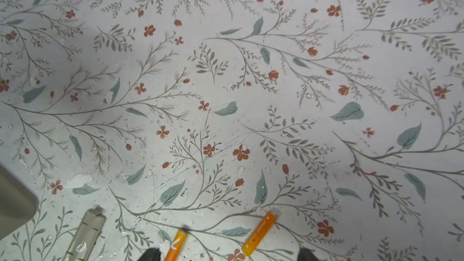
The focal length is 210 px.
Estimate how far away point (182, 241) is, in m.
0.204
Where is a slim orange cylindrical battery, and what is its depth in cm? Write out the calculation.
Position in the image: (269, 219)
Edges: (244, 253), (273, 214)
Size in the image = √((273 − 244)² + (253 − 214)²) = 49 px
True size ≈ 4.3 cm
Depth = focal length × true size / size in the image = 210 × 4.3 / 49 = 18.4 cm
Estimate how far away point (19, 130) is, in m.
0.264
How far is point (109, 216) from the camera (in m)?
0.226
